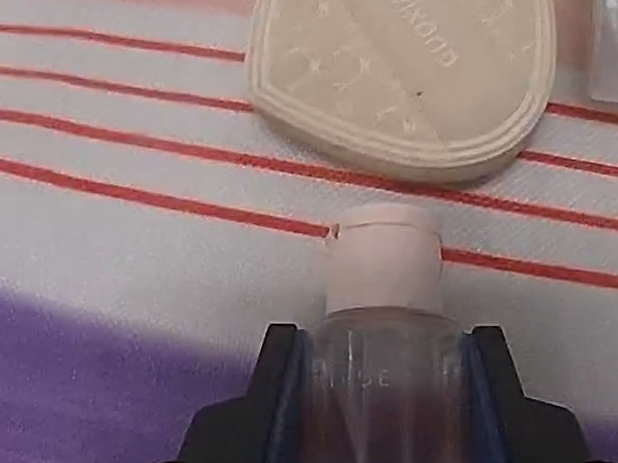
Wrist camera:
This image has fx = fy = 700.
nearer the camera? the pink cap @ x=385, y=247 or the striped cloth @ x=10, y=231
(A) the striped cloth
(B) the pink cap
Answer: B
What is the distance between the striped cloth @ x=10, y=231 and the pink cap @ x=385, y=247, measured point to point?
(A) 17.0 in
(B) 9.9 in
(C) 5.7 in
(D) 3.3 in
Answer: D
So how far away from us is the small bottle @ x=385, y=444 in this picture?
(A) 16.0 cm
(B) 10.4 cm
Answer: B
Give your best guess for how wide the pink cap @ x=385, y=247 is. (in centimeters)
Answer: 1.9 cm
